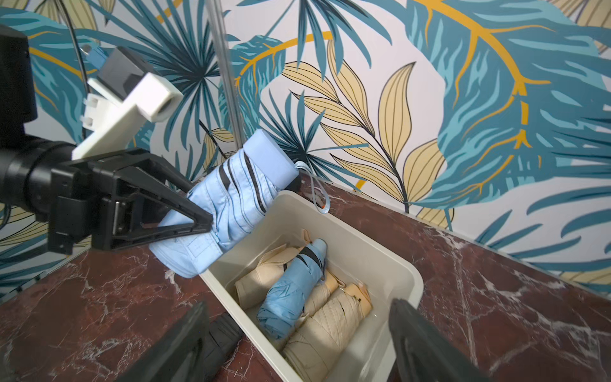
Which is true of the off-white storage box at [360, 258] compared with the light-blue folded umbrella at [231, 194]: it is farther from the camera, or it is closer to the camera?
Farther
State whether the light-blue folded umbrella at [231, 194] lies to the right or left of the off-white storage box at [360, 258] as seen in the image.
Left
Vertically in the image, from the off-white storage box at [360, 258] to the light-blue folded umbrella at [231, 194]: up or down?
Up
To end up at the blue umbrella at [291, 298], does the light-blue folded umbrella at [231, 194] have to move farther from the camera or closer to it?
Farther
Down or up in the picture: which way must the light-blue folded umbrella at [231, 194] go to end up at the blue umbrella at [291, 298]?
Down
